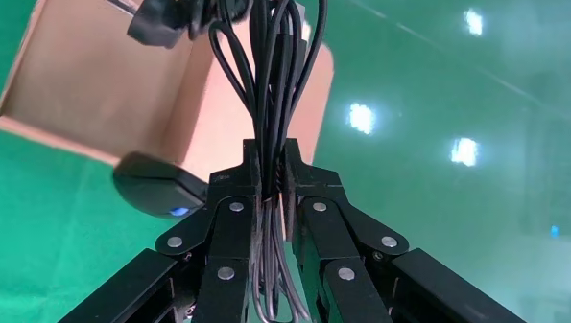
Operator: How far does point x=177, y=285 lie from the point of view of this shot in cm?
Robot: roughly 9.5 cm
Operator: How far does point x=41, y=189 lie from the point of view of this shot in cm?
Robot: roughly 40.0 cm
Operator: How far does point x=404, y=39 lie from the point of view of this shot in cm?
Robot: roughly 76.2 cm
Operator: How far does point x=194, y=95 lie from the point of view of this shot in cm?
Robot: roughly 47.0 cm
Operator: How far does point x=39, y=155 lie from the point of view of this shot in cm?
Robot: roughly 39.9 cm
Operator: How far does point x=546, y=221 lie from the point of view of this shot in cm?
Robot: roughly 111.1 cm
